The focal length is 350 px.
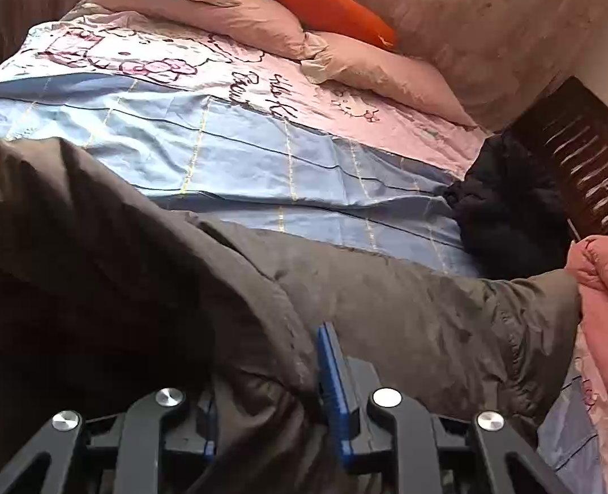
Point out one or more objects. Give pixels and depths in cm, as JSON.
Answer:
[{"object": "dark grey padded coat", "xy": [95, 247], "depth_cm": 9.7}, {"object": "orange carrot cushion", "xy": [333, 9], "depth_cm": 99.7}, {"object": "bed", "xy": [175, 133], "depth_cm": 49.0}]

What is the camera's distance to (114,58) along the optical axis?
0.562 meters

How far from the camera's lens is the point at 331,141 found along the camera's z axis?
0.678 metres

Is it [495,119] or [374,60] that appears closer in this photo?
[374,60]

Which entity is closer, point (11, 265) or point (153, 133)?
point (11, 265)

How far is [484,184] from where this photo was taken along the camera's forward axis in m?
0.614

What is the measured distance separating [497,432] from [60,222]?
13.6cm

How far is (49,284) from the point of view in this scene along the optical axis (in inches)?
3.85

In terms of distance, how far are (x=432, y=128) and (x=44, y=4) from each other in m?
1.486

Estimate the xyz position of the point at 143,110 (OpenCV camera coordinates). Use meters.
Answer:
(-0.260, -0.226, 0.495)

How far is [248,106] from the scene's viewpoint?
2.076 feet

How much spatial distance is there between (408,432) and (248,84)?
0.749m

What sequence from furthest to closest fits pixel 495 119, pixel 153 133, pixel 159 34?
1. pixel 495 119
2. pixel 159 34
3. pixel 153 133

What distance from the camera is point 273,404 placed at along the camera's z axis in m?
0.098

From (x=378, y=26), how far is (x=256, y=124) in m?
0.860

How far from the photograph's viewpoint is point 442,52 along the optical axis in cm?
125.7

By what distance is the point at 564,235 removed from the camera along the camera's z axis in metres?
0.577

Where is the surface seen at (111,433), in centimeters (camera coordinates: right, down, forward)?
(-4.4, 4.4, 6.3)
